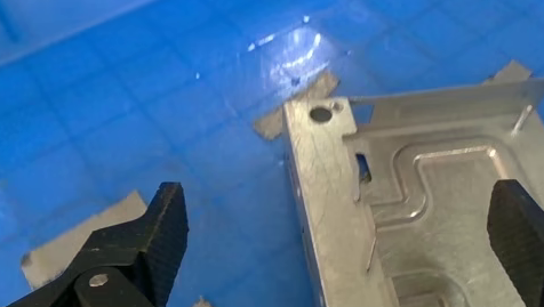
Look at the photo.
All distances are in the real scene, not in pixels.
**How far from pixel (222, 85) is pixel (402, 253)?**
15.8 centimetres

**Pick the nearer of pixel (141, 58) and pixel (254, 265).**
pixel (254, 265)

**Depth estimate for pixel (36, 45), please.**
34.3 centimetres

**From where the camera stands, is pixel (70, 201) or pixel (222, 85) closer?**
pixel (70, 201)

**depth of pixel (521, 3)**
35.3 centimetres

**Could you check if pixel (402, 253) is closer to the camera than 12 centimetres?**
no

